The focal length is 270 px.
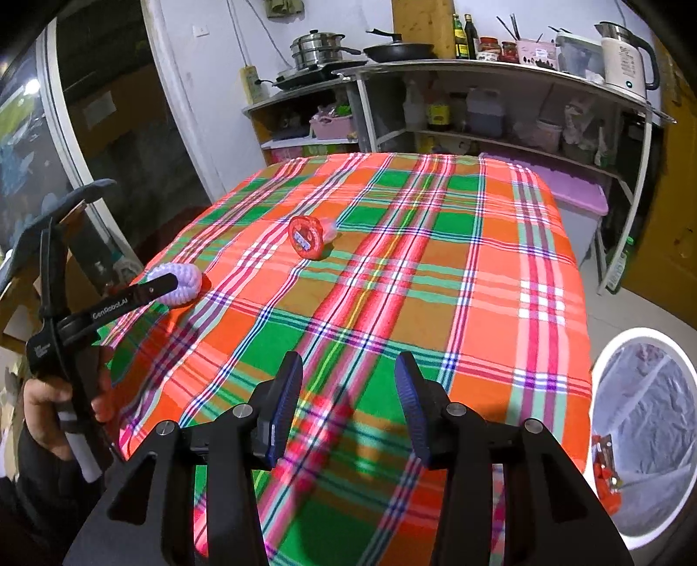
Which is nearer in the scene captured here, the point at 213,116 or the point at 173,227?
the point at 213,116

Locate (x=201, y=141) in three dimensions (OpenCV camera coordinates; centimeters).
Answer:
(-75.1, -78.4, 107.8)

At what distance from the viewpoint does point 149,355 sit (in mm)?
222

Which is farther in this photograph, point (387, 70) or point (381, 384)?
point (387, 70)

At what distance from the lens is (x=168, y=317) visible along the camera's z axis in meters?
0.257

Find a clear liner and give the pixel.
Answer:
[645, 431]

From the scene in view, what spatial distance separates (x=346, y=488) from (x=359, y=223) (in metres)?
0.266

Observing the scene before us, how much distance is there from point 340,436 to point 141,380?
21.2 centimetres

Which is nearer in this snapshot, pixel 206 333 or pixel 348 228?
pixel 206 333

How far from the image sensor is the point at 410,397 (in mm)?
92

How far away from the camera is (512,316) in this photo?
0.575ft

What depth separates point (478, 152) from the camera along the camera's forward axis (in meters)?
0.962

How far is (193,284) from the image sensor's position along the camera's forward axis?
0.857 ft

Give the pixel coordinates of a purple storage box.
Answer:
[575, 200]

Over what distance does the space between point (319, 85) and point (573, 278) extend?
1.090 m

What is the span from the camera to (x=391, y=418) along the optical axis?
14.8cm

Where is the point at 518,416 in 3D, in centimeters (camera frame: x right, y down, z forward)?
(10.5, 7.6, 12.7)

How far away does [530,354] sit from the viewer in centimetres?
15.1

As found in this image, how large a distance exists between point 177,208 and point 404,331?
9.715 feet
